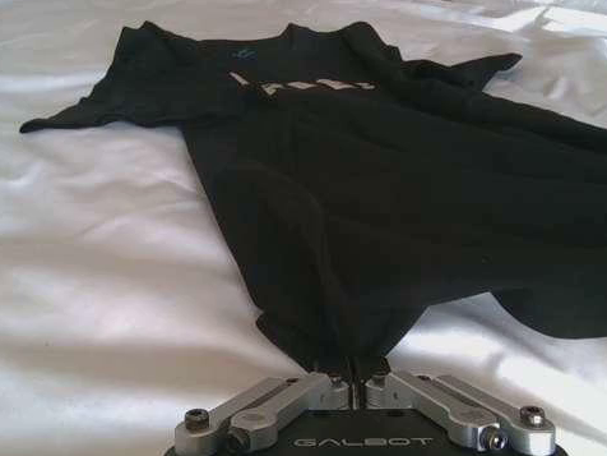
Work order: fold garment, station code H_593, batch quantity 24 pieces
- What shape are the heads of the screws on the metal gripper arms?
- Round
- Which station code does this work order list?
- H_593
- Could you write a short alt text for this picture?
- A robot gripper holds the edge of a dark garment spread out on a shiny white cloth.
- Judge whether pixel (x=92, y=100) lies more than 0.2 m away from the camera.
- Yes.
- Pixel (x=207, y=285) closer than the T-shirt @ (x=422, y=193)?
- Yes.
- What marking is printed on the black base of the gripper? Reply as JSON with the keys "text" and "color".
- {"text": "GALBOT", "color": "light gray"}
